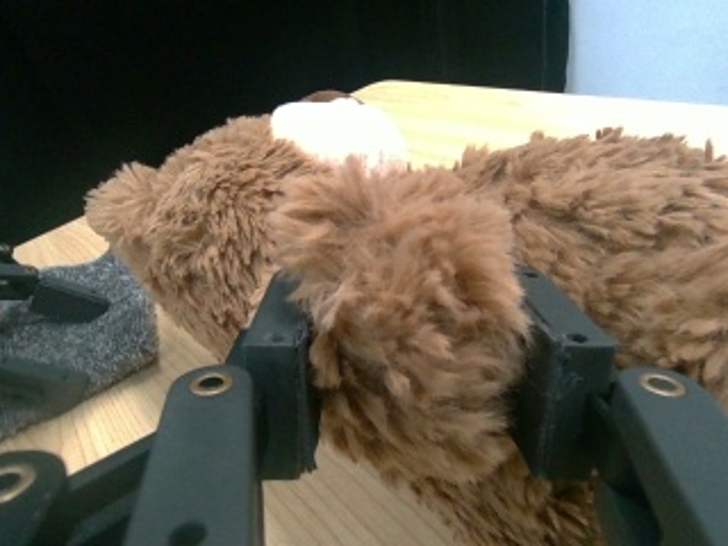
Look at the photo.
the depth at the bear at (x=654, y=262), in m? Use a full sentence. The bear at (x=654, y=262) is at a depth of 0.086 meters.
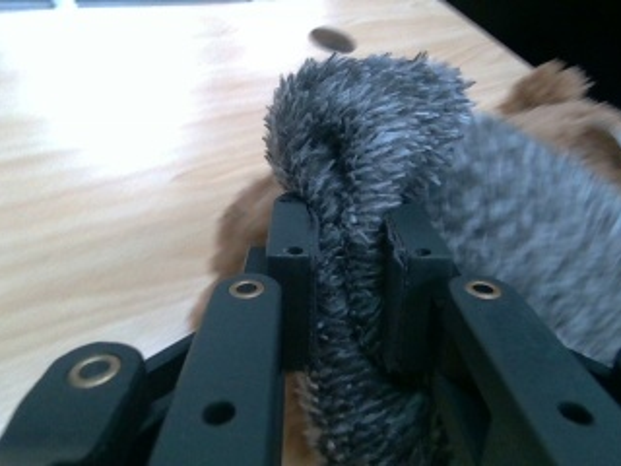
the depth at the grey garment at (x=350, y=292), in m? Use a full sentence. The grey garment at (x=350, y=292) is at a depth of 0.099 meters.
